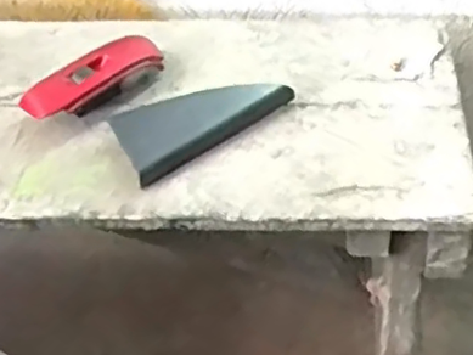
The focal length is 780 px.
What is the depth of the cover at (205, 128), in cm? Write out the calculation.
Edge pixels: (134, 169), (291, 89)
Actual span ≈ 17.9 cm
Span in pixels = √((291 - 134)² + (169 - 89)²) = 176 px
Depth = focal length × actual span / span in pixels = 780 × 17.9 / 176 = 79.3 cm
